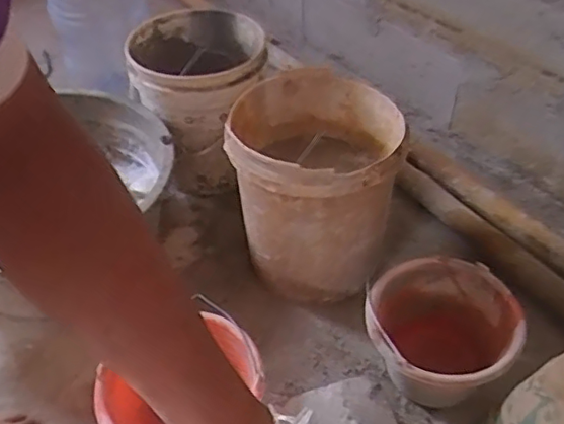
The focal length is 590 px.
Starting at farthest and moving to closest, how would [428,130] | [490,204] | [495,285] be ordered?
[428,130], [490,204], [495,285]

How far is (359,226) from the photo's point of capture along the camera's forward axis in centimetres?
94.8

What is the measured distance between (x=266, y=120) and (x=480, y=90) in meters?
0.43

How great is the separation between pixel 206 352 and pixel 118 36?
118.3 centimetres

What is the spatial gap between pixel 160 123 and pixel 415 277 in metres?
0.56

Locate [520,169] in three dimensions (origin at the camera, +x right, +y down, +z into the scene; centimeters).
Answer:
(48.7, -8.6, 119.2)

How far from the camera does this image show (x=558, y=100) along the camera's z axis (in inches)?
40.12

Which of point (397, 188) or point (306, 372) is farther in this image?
point (397, 188)

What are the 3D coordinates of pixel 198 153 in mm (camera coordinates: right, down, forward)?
(-173, -122, 1223)

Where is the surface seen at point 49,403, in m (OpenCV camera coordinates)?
(-0.382, 0.313, 0.960)

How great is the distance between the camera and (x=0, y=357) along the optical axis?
1045 millimetres

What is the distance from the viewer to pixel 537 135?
1.11 m

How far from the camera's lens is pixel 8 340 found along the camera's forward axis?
1.06 meters

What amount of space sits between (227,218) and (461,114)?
551 mm

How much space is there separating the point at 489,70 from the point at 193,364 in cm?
95.4

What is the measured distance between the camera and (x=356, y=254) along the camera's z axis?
1002 mm

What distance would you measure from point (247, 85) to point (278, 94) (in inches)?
3.52

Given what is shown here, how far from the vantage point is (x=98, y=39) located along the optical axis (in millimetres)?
1369

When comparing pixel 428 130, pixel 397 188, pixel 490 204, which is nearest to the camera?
pixel 490 204

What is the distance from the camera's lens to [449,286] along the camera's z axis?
0.95 metres

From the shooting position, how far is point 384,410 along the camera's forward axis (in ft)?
2.76

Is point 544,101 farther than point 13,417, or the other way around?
point 544,101

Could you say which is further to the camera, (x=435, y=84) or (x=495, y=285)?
(x=435, y=84)
